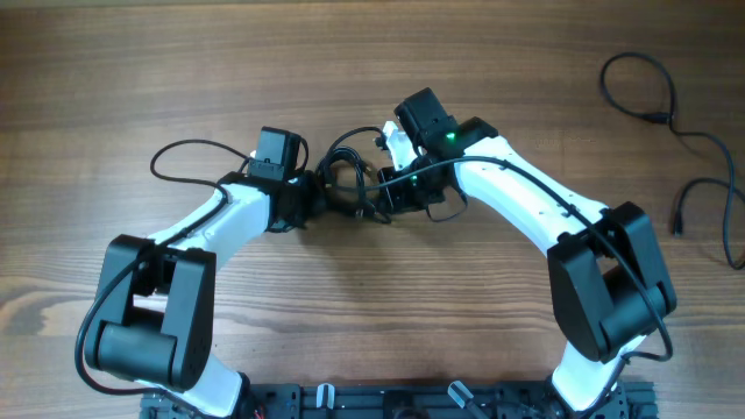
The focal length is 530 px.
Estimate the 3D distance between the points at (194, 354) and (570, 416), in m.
0.483
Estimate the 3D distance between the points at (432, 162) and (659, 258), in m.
0.263
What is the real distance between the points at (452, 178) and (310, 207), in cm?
27.7
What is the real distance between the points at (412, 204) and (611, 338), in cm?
36.2
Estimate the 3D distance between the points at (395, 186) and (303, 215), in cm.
16.1
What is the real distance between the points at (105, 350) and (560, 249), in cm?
40.1
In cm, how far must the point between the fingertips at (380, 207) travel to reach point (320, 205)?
10.1
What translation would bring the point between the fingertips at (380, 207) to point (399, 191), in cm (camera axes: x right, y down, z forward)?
2.7, -2.3, -9.7
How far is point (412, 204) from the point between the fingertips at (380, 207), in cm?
10.4
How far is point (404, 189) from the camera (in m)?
0.765
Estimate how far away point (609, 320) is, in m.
0.470
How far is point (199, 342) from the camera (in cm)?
47.5
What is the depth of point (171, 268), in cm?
48.8
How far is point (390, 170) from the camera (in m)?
0.775
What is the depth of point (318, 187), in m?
0.830
